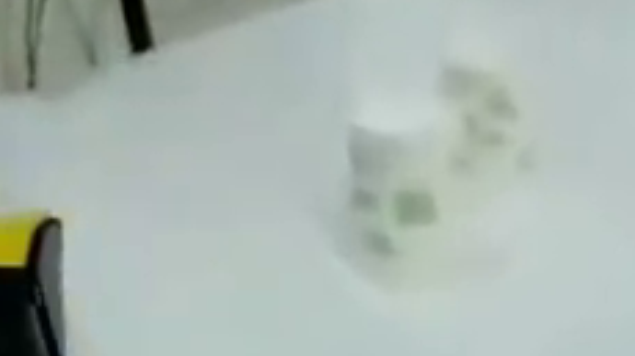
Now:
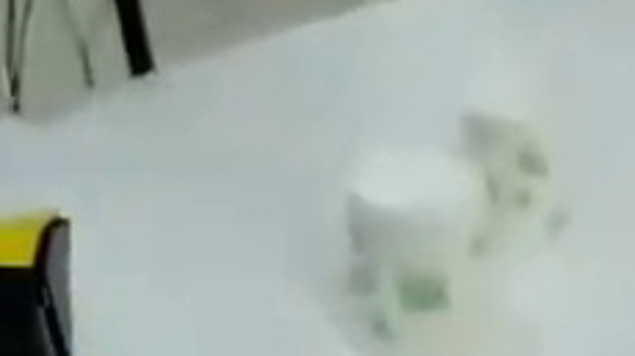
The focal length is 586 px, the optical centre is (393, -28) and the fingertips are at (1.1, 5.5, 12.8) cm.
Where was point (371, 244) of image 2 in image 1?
[362, 211]
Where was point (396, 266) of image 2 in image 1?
[387, 231]
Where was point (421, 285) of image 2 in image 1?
[411, 247]
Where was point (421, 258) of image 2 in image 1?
[410, 224]
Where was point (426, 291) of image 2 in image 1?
[416, 252]
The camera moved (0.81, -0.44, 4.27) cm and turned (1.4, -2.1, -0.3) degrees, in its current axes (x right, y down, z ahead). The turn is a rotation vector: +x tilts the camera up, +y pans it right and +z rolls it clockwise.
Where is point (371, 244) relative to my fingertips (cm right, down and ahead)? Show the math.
In image 1: (362, 211)
Lens distortion: too large to triangulate
Depth ≈ 19.7 cm
Right of the camera ≈ -0.8 cm
Down from the camera ≈ 9.9 cm
From the fingertips = (right, down, depth) - fingertips = (-0.8, 9.9, 19.7) - (1.1, 5.5, 12.8) = (-1.9, 4.4, 6.9) cm
Would closing now pinch that exact spot? no
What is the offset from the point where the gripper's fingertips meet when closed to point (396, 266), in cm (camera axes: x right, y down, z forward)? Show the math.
In image 1: (387, 231)
Lens distortion: too large to triangulate
Depth ≈ 19.2 cm
Right of the camera ≈ 0.1 cm
Down from the camera ≈ 10.6 cm
From the fingertips = (right, down, depth) - fingertips = (0.1, 10.6, 19.2) - (1.1, 5.5, 12.8) = (-1.0, 5.1, 6.4) cm
Would closing now pinch that exact spot? no
